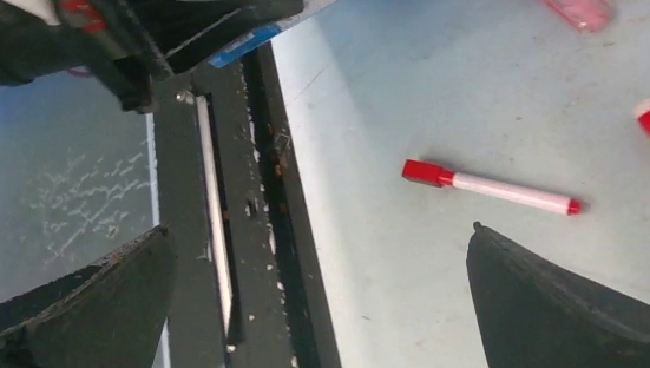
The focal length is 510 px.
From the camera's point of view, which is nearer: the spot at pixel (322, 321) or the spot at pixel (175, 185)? spot at pixel (322, 321)
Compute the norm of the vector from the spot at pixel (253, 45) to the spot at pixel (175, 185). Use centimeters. 22.0
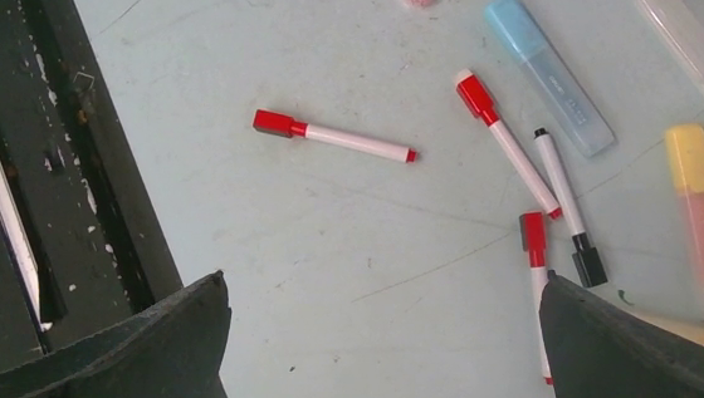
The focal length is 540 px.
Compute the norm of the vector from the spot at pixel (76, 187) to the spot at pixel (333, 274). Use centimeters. 17.9
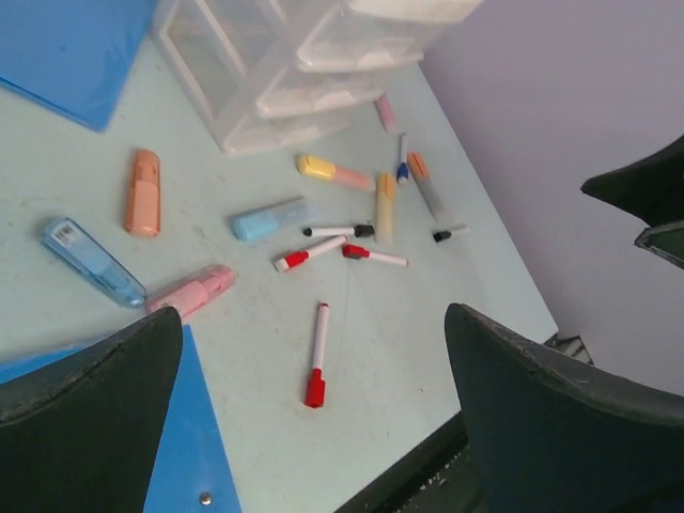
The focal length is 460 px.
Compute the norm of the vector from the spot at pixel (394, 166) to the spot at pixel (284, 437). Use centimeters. 43.2
